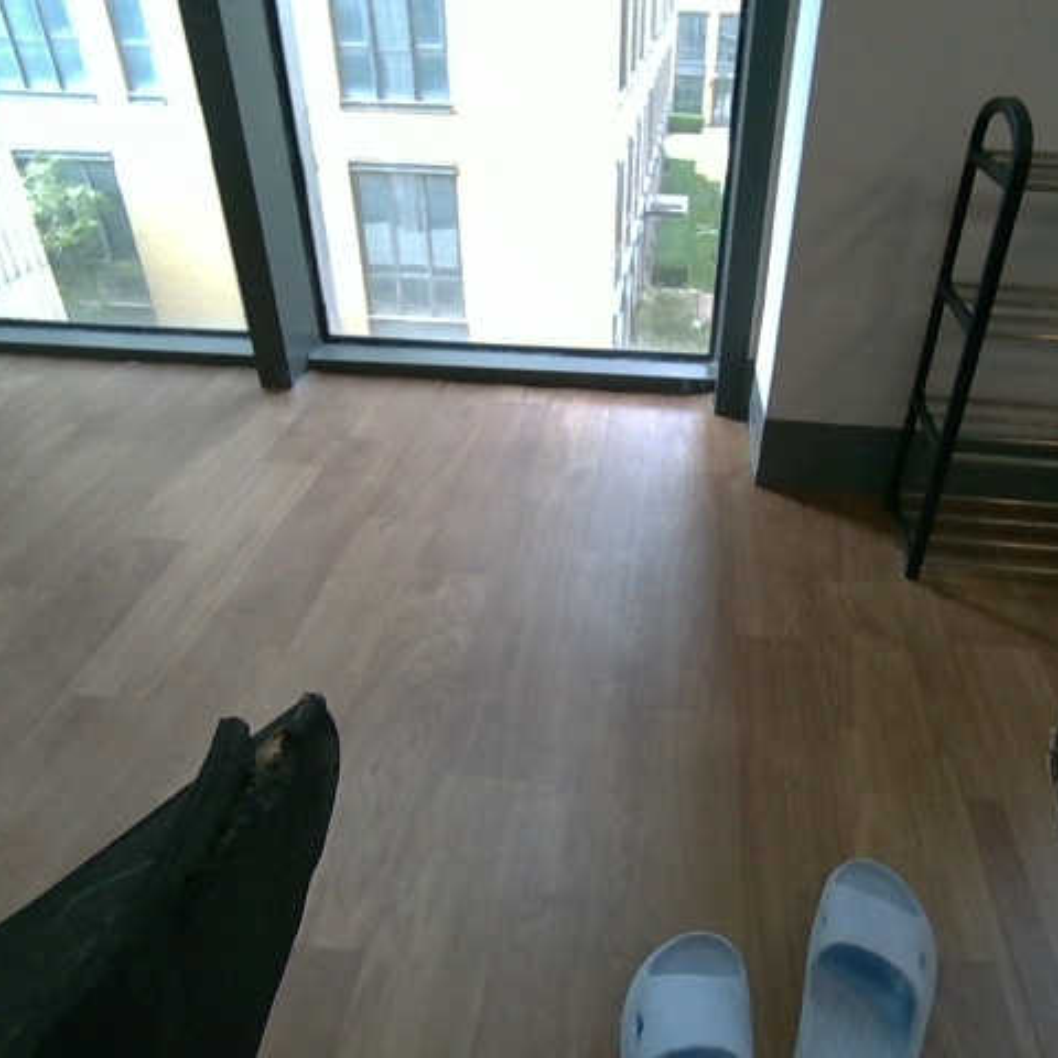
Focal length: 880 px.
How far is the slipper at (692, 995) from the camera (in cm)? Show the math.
True size ≈ 8.2 cm
Endpoints: (629, 995), (748, 995)
Apparent size = 748 - 629 = 119 px
Distance from the camera = focal length · true size / apparent size = 880 · 8.2 / 119 = 60.6 cm
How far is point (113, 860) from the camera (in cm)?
7.2
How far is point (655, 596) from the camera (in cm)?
101.8
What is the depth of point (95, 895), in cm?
6.8
